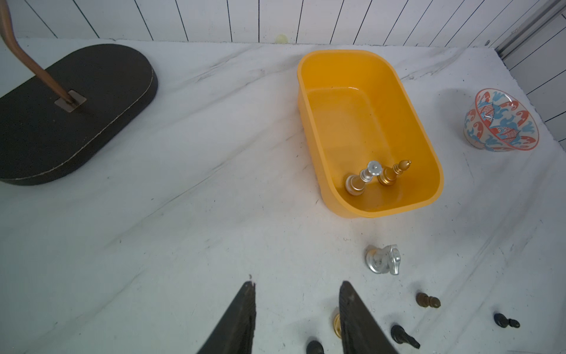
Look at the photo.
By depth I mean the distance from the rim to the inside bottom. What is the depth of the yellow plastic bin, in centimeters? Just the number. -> 6.0
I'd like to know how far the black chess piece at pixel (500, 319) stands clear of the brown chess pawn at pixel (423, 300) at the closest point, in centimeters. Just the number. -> 10.6
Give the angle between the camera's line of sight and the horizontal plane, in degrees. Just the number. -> 67
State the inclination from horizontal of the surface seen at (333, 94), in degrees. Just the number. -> 3
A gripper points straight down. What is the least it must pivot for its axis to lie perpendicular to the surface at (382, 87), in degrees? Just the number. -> 84
